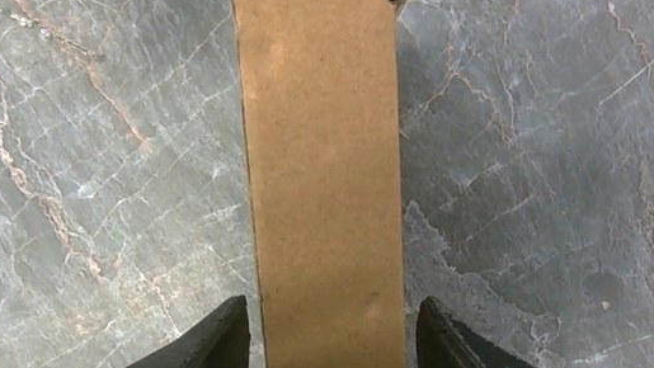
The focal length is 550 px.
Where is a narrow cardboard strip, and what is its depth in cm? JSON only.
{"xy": [315, 15], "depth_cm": 8.3}
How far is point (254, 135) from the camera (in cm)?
8.5
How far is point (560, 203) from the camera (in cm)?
17.9
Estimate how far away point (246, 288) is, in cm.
18.2
